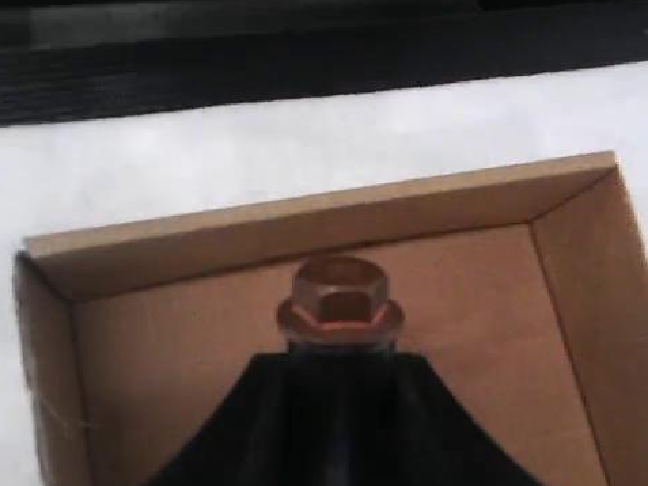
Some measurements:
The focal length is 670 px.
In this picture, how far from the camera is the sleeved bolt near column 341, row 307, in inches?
4.0 in
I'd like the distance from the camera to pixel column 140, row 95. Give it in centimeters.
20.6 cm
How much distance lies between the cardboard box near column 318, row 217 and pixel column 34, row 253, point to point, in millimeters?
60 mm
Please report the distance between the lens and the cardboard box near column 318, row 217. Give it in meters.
0.155 m
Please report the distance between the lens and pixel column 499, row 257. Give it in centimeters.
20.6 cm
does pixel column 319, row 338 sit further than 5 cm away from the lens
Yes
